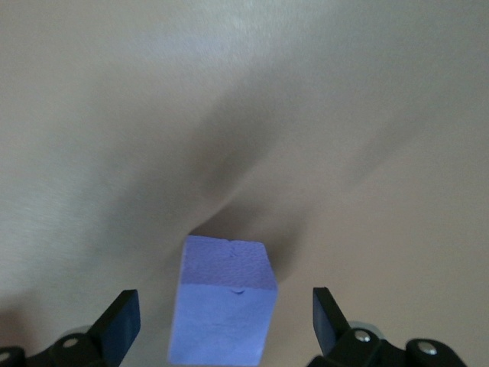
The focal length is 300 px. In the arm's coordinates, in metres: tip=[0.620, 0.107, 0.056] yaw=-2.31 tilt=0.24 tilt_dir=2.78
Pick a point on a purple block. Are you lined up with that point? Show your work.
Purple block: at (226, 297)
Where the gripper would land: (226, 282)
Error right in the image: about 0.000 m
Error up in the image: about -0.006 m
Image right, in the arm's axes = (cos(yaw), sin(yaw)) = (cos(-2.31), sin(-2.31)) = (-0.674, -0.739)
Image up, in the arm's axes = (-sin(yaw), cos(yaw)) = (0.739, -0.674)
Move = error right * image right + error up * image up = 0.000 * (-0.674, -0.739) + (-0.006) * (0.739, -0.674) = (-0.004, 0.004) m
Goal = tip + move = (0.620, 0.107) + (-0.004, 0.004) = (0.616, 0.111) m
Distance to move = sqrt((-0.004)^2 + 0.004^2) = 0.006 m
Lined up (within 0.02 m)? 0.006 < 0.02, so yes
